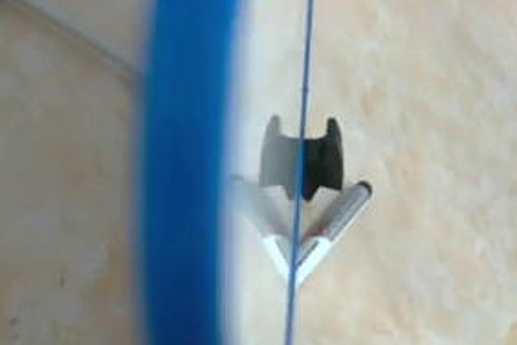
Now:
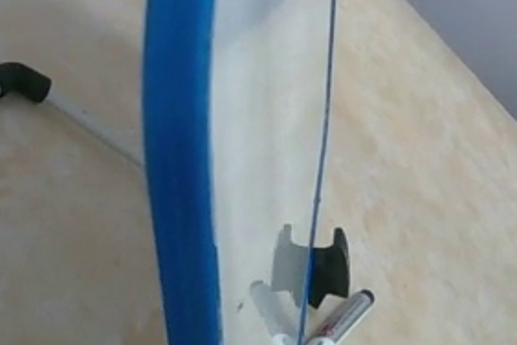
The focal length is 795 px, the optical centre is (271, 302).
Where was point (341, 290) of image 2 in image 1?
[336, 183]
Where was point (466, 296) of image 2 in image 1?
[468, 180]
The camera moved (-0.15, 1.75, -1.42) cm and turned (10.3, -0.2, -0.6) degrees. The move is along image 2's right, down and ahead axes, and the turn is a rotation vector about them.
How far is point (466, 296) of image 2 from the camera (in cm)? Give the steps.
Same point in image 1: (468, 180)
Lens distortion: small
Corrected for the turn = (468, 180) rotated by (-10.3, 0.2, 0.6) degrees = (469, 326)
Parallax in y = 326 − 296 = 30 px
Pixels from centre = 326 − 302 = 24 px
Depth = (focal length × move down − pixels from centre × move ahead) / parallax = (795 × 1.75 − 24 × (-1.42)) / 30 = (1391.25 − (-34.08)) / 30 = 1425.33 / 30 = 47.5 cm
